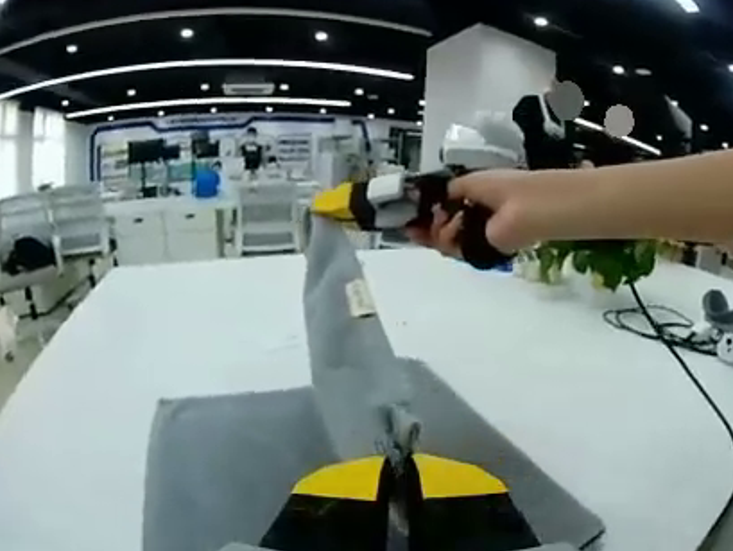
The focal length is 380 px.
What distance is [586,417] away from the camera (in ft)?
1.336

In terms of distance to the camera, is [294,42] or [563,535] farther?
[294,42]

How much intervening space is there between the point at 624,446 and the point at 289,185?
9.285 ft

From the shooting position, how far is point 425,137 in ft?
13.338

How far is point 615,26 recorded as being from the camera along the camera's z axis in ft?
8.092

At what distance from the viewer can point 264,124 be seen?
5784 millimetres

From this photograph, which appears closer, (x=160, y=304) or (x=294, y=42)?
(x=160, y=304)

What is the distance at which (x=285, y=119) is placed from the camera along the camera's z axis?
19.343 ft

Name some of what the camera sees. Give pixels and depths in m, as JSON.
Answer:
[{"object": "grey towel", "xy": [241, 467], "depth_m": 0.334}]

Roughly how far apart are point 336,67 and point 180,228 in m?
3.676

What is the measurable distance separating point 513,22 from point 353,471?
418.7cm

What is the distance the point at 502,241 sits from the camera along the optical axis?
267 millimetres

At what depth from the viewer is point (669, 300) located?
2.837 feet

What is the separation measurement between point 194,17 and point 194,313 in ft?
13.899

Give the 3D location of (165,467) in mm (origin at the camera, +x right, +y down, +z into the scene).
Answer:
(-214, 193, 317)

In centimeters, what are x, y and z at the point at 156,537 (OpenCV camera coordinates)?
(-18.9, 21.8, 23.0)

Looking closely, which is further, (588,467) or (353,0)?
(353,0)

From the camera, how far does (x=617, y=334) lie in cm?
65.1
